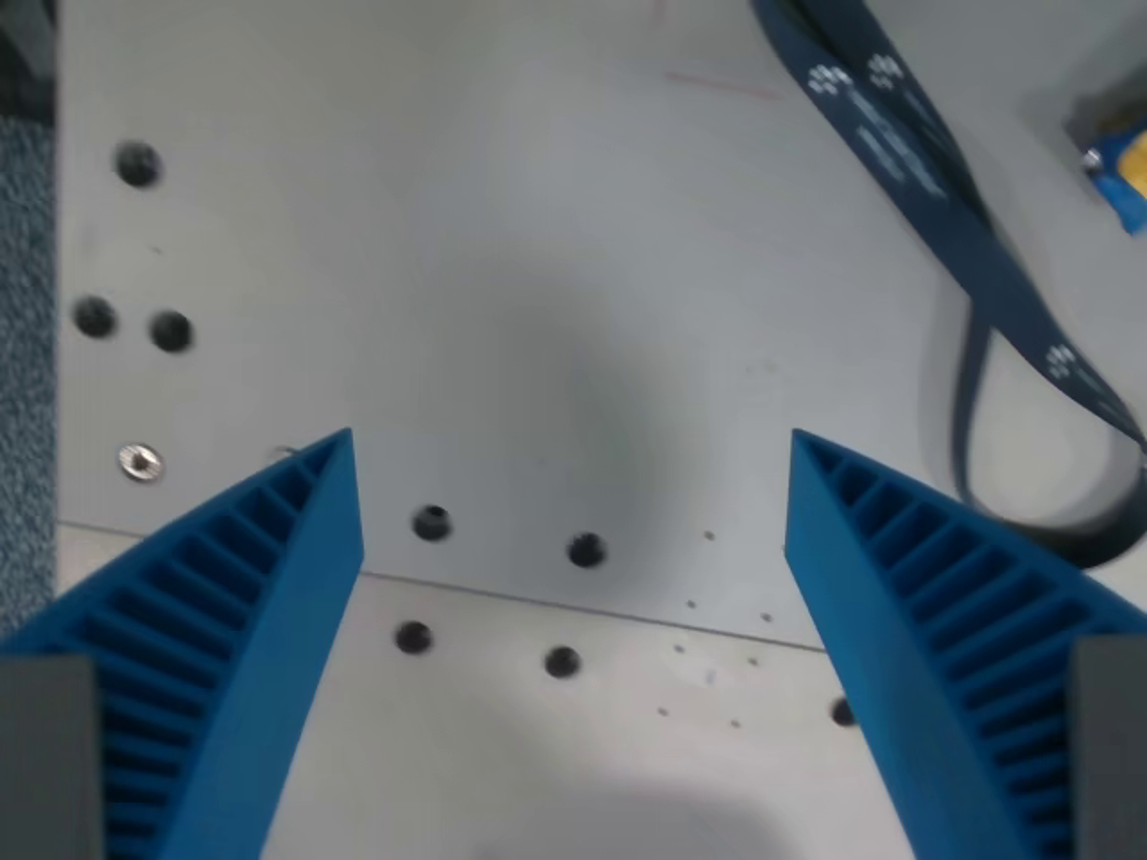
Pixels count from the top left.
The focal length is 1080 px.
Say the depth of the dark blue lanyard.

40.3 centimeters

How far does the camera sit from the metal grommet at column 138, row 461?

47.0 centimeters

